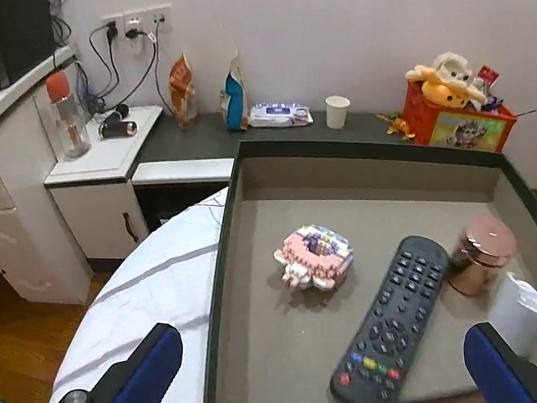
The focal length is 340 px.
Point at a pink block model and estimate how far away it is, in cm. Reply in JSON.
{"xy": [315, 257], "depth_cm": 24.9}
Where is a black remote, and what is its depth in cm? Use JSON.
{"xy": [392, 323], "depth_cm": 22.9}
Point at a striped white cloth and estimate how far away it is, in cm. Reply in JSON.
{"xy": [152, 262], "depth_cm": 26.8}
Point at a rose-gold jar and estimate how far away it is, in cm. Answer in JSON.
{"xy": [483, 260], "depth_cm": 23.6}
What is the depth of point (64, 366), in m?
0.194
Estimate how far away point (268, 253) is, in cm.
28.4
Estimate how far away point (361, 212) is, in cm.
32.7
